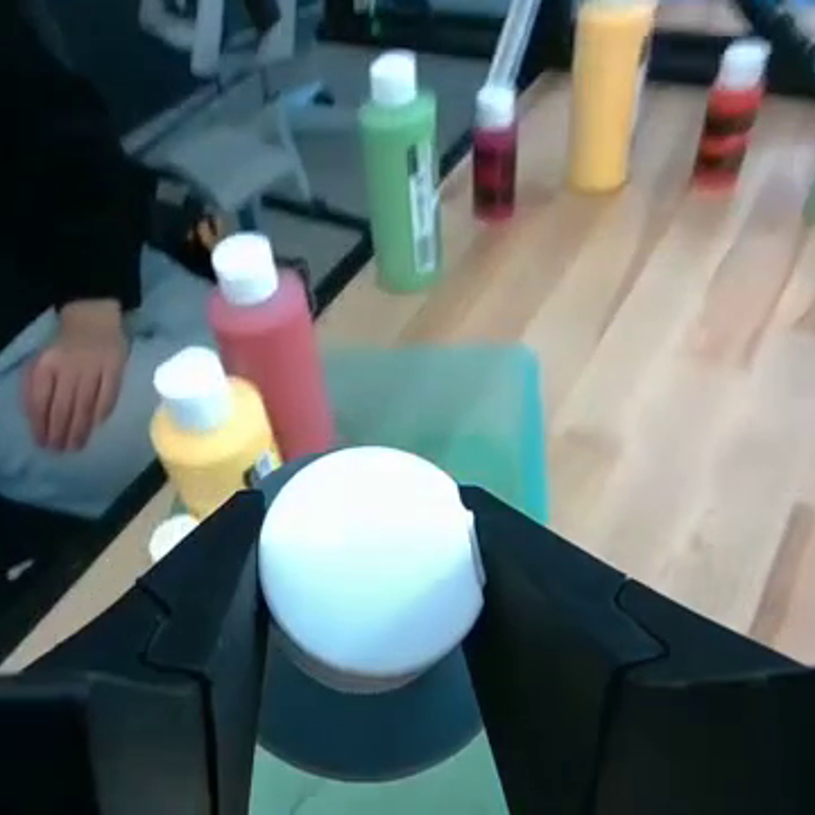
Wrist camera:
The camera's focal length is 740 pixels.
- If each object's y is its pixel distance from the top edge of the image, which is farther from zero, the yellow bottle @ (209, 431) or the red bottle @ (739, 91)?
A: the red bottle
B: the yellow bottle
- B
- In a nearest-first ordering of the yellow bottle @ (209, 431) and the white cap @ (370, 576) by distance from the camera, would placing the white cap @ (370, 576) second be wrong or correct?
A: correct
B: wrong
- B
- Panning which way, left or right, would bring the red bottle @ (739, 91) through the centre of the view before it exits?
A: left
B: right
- B
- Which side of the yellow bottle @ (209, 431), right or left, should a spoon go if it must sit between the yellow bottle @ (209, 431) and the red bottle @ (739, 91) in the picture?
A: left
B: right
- B
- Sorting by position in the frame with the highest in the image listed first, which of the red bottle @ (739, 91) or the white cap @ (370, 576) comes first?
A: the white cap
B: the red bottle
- B
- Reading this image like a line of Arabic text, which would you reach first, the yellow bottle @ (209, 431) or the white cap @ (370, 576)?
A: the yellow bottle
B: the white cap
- B
